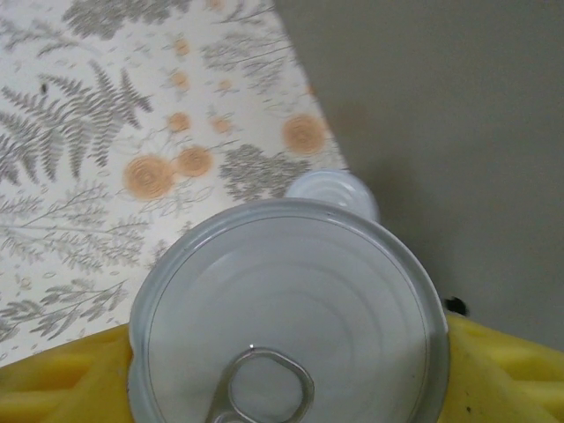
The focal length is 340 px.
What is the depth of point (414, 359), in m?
0.077
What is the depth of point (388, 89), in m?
0.238
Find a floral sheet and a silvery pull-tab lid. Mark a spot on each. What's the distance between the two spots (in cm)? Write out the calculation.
Floral sheet: at (153, 115), depth ≈ 30.8 cm
Silvery pull-tab lid: at (300, 279), depth ≈ 7.9 cm
Offset in the image plane ≈ 16.0 cm
Depth offset = 30.8 − 7.9 = 22.9 cm
Straight-line distance = √(offset in the image plane² + depth offset²) = √(16.0² + 22.9²) = 27.9 cm
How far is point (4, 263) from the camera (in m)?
0.261
